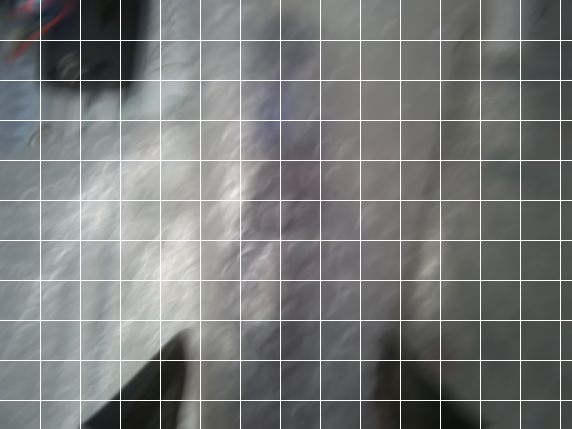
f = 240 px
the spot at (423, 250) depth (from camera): 0.118 m
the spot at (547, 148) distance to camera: 0.110 m
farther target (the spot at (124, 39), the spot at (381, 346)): the spot at (124, 39)
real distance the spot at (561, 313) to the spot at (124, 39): 0.266 m
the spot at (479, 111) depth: 0.116 m
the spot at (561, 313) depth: 0.107 m
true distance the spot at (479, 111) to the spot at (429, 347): 0.108 m
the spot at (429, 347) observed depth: 0.115 m
